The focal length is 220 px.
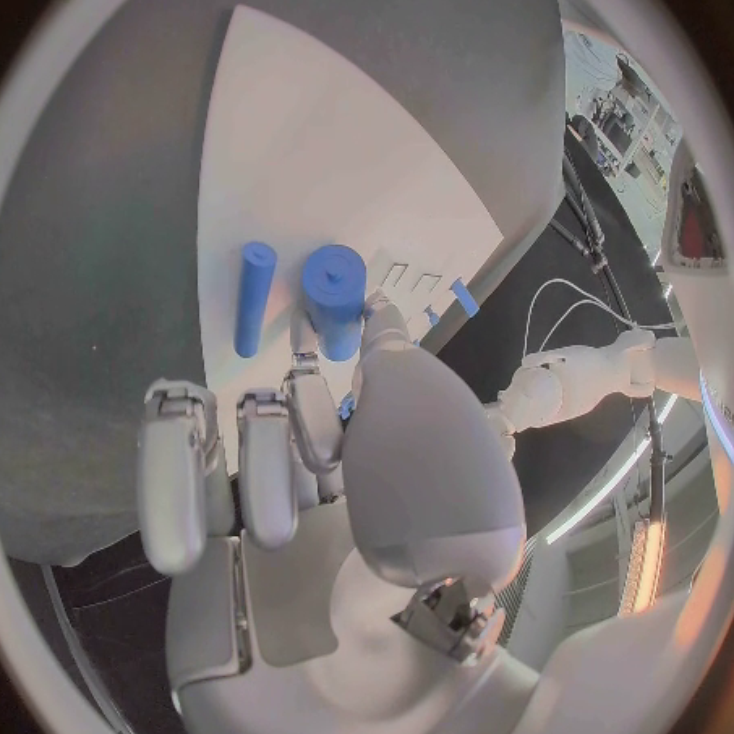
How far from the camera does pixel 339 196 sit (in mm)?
90

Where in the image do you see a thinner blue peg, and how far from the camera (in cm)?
(255,297), 8.2 cm

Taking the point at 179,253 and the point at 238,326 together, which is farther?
the point at 238,326

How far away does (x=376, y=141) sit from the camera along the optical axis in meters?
0.078

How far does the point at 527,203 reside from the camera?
253 millimetres

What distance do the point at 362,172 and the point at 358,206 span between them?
0.62 inches

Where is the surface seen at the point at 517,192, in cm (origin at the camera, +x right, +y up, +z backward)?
(18.9, 17.3, -20.3)

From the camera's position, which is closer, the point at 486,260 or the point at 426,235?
the point at 426,235

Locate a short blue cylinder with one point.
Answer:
[334, 297]

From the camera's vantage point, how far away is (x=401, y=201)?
0.116 m

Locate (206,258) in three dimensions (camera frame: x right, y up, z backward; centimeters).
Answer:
(-6.3, 3.5, -6.8)

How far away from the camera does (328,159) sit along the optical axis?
73mm

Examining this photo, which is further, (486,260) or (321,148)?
(486,260)

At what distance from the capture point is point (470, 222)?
189 mm

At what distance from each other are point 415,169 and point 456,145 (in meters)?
0.038

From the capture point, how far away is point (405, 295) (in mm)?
177

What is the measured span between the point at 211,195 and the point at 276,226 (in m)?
0.030

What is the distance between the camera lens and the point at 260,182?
63mm

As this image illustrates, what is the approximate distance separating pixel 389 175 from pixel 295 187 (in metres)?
0.052
